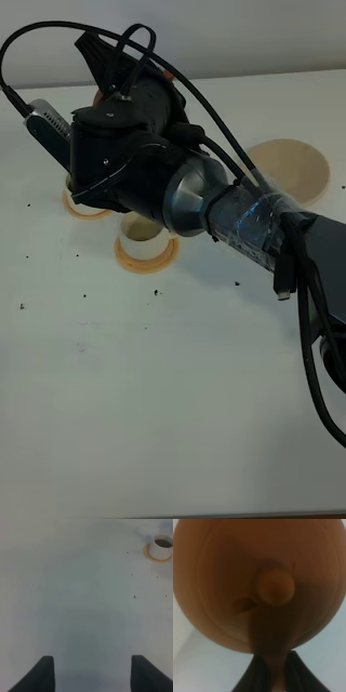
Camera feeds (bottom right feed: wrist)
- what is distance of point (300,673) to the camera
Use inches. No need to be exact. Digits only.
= 4
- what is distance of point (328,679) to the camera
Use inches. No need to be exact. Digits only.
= 9
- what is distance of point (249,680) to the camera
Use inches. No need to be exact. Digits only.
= 3
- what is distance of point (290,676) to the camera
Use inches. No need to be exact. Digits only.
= 4
